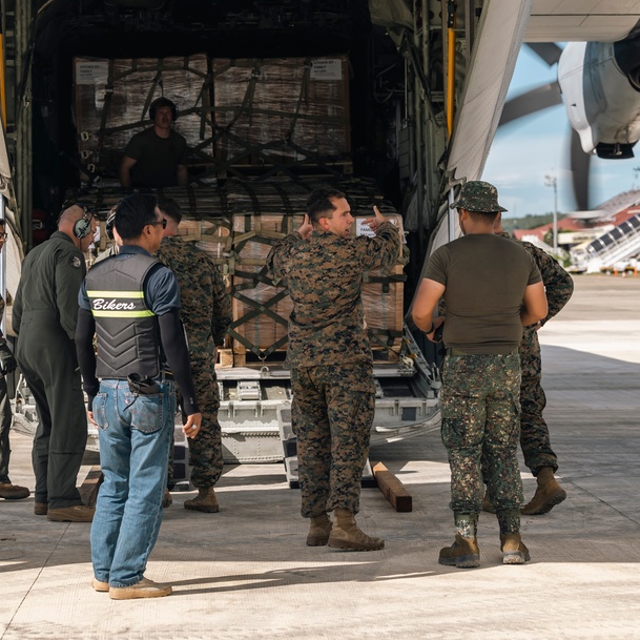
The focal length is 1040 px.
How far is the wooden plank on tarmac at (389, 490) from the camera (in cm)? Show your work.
Endpoints: (373, 463), (409, 511)
Physical size ≈ 35.7 cm
Apparent size = sqrt((409 - 373)^2 + (511 - 463)^2) = 60 px
Distance from the camera = focal length * physical size / apparent size = 1040 * 35.7 / 60 = 618.8 cm
